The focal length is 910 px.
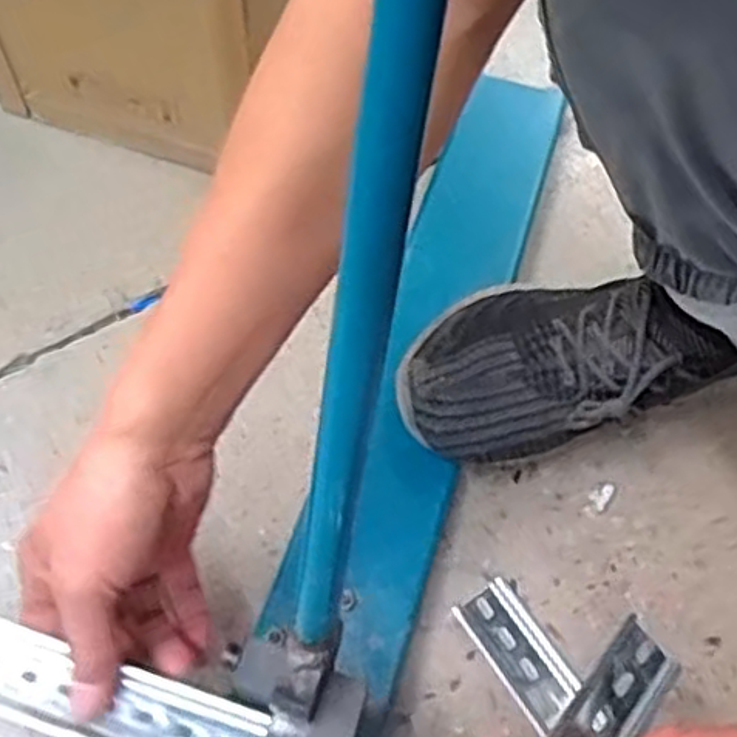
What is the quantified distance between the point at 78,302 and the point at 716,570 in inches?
17.93

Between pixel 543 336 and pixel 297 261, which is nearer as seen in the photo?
pixel 297 261

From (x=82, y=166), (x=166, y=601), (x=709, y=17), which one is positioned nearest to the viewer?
(x=709, y=17)

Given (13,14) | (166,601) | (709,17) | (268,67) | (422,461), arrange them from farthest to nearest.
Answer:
(13,14)
(422,461)
(166,601)
(268,67)
(709,17)

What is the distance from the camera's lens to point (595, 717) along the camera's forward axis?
17.61 inches

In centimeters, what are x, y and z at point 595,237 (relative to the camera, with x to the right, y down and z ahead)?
(17.3, -10.1, 68.3)

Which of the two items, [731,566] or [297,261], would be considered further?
[731,566]

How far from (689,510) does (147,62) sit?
472 millimetres

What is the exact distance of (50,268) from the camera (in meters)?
0.663

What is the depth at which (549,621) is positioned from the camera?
1.855 ft

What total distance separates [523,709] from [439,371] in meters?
0.192

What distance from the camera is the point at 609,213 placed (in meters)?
0.695

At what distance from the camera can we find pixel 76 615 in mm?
432

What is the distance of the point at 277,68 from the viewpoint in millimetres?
377

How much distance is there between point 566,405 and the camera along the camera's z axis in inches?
21.98

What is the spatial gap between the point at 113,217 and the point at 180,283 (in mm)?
306

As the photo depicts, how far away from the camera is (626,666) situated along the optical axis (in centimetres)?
46.2

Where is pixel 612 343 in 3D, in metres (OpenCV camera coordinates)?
(0.147, -0.017, 0.548)

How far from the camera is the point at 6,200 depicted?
0.695 m

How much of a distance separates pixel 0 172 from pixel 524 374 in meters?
0.444

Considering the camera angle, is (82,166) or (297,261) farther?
(82,166)

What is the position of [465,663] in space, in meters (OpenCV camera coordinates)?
(0.056, 0.164, 0.554)
